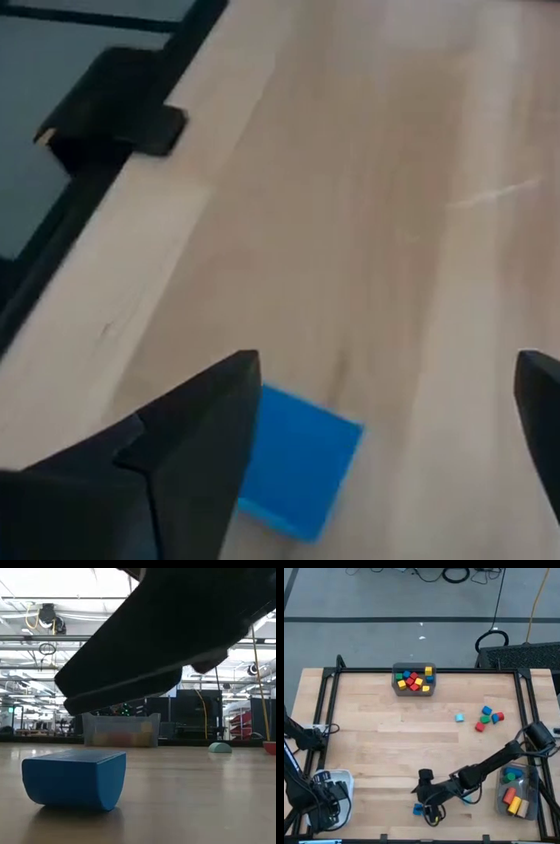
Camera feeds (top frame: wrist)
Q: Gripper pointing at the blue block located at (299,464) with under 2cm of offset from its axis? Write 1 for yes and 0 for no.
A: 0
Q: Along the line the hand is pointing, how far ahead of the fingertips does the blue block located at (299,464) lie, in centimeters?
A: Approximately 0.6cm.
